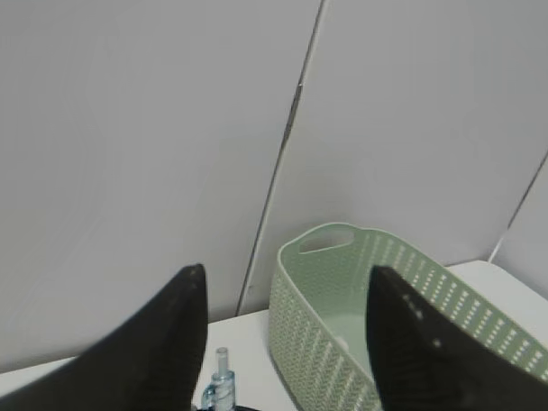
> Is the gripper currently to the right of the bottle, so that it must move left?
Yes
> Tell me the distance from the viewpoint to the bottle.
19.8 centimeters
